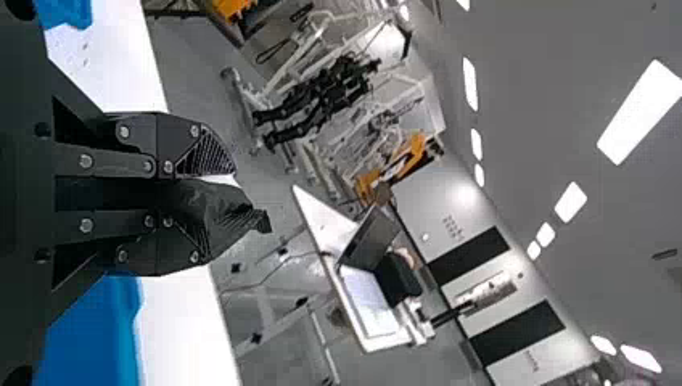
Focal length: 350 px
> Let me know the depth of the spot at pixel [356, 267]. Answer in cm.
123.8
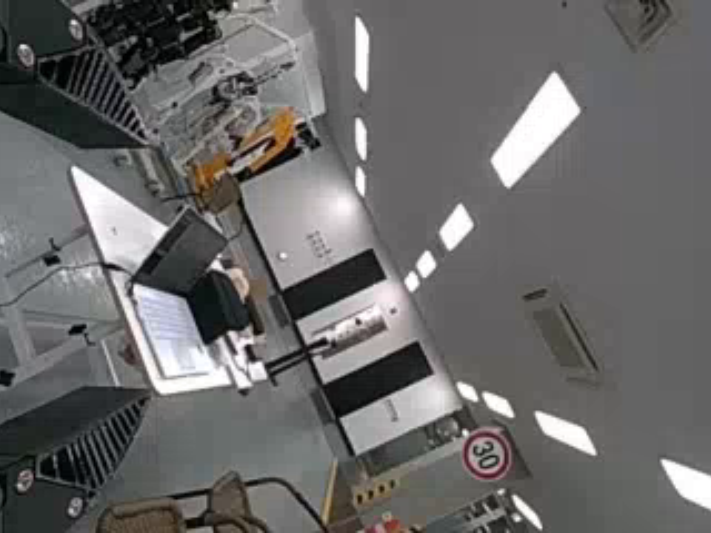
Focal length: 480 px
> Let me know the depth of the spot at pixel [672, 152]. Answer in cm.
225.5
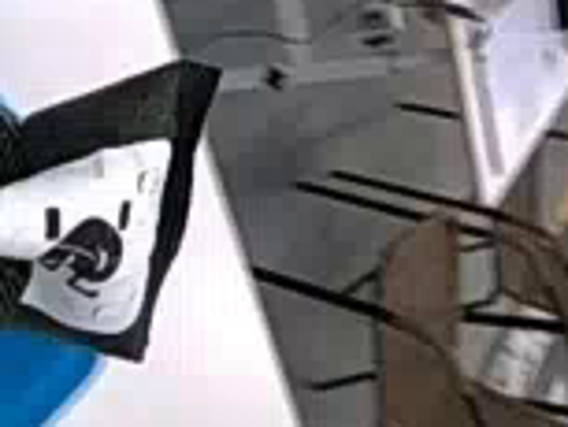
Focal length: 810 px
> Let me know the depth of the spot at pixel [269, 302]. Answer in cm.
199.1
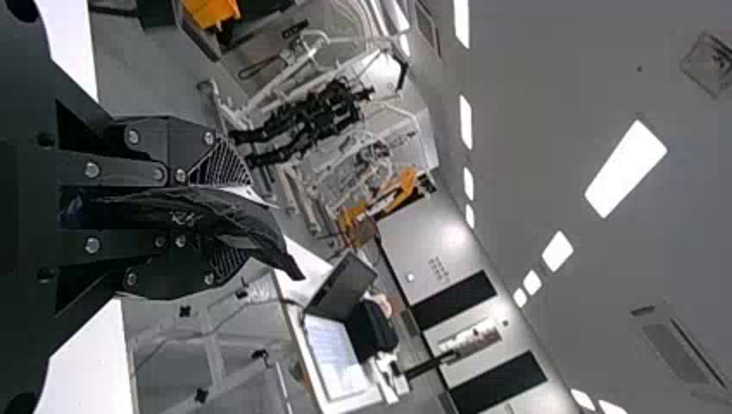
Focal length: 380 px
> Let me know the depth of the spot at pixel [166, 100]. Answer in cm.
269.4
